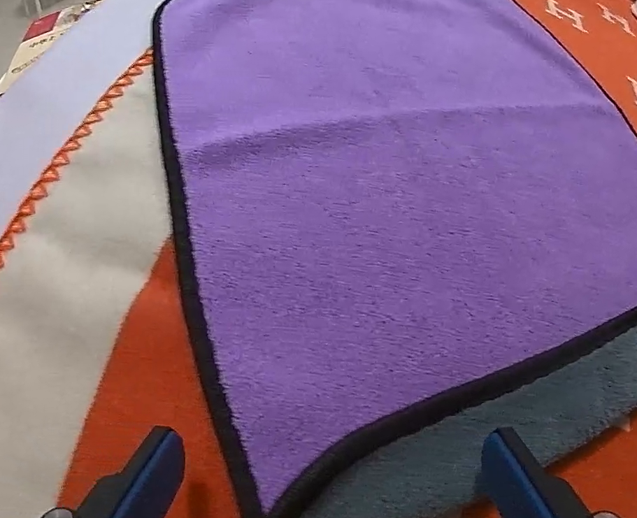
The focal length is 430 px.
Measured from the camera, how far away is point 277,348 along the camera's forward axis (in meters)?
0.141

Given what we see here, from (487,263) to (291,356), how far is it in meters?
0.087

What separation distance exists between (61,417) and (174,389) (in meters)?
0.046

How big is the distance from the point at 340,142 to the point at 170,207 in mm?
78

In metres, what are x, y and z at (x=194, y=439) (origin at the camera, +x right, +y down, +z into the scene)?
(-0.042, 0.059, 0.129)

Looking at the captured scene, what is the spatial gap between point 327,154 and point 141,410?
0.415 feet

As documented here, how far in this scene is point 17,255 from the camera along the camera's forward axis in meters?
0.155

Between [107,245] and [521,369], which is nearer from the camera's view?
[521,369]

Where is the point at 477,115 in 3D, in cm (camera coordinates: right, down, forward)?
(8.2, -7.7, 20.7)

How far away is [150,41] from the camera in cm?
22.6

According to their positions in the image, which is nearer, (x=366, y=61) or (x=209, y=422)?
(x=209, y=422)

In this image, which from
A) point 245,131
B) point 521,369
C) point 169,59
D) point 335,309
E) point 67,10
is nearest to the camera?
point 521,369

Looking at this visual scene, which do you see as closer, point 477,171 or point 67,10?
point 477,171

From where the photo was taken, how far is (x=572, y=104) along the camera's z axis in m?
0.229

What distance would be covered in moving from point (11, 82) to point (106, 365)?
0.575m

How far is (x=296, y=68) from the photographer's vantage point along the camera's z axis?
209 mm

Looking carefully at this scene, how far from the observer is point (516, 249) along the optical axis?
0.558 ft

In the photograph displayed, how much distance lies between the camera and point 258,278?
15.3 cm

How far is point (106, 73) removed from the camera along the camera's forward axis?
0.211 m

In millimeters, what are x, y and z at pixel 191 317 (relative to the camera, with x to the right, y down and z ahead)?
(-44, 19, 144)

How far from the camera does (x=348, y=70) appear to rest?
0.212 m

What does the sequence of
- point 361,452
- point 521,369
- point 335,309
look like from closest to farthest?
point 361,452, point 521,369, point 335,309

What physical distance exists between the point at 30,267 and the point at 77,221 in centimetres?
2.9
